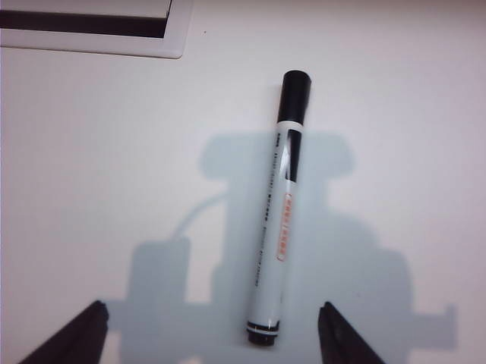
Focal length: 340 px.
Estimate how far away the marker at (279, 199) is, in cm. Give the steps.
Physical size ≈ 15.0 cm
Edge pixels: (260, 344), (296, 70)
Apparent size = √((296 - 260)² + (344 - 70)²) = 276 px
Distance = focal length · physical size / apparent size = 340 · 15.0 / 276 = 18.5 cm
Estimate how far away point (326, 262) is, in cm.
18.8
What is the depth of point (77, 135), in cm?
22.2
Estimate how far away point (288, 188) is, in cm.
18.3
